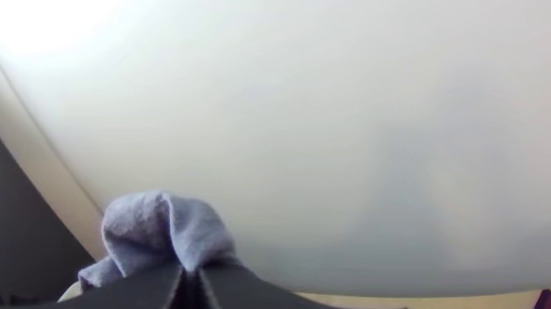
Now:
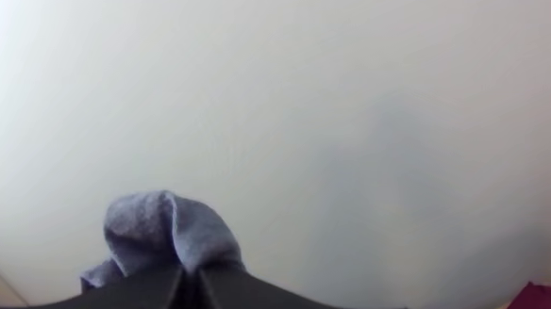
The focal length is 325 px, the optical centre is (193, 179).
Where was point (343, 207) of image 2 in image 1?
[441, 142]
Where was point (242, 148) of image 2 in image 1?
[362, 60]
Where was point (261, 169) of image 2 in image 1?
[376, 85]
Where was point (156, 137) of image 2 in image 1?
[278, 33]
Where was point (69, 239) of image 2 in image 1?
[156, 129]
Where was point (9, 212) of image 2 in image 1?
[94, 97]
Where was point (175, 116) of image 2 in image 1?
[302, 16]
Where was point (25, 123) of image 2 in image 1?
[132, 5]
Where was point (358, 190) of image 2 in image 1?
[457, 129]
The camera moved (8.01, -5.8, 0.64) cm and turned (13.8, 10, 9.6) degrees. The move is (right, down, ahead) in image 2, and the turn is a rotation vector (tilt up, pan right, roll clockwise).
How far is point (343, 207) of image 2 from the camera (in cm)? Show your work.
Same point in image 1: (441, 142)
Lens distortion: too large to triangulate
Depth by eye ≈ 48.7 cm
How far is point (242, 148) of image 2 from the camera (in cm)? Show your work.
Same point in image 1: (362, 60)
Lens distortion: too large to triangulate
Depth by eye ≈ 49.4 cm
